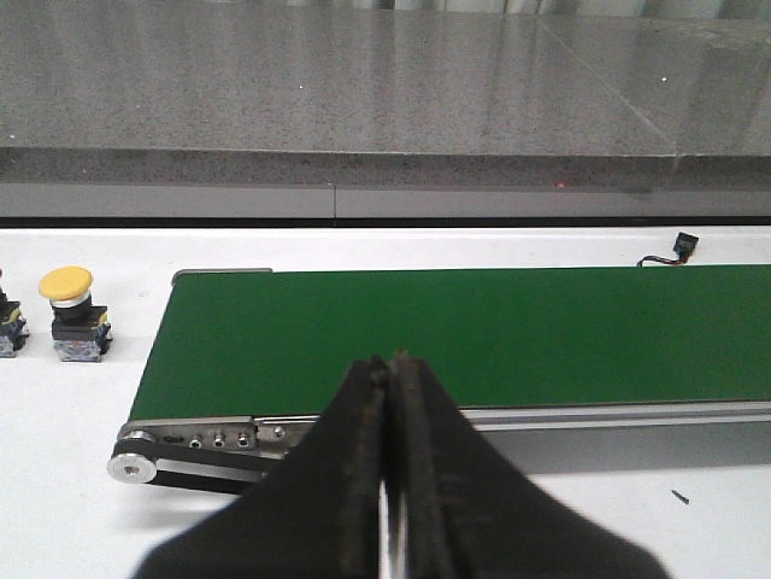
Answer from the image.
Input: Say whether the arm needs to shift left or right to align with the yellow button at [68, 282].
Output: left
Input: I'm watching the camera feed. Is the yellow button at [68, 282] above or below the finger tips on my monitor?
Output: above
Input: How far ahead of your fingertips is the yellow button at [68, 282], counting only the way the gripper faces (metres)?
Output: 0.332 metres
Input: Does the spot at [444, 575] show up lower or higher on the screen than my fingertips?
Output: lower
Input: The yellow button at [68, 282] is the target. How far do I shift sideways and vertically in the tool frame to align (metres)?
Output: left 0.240 metres, down 0.102 metres
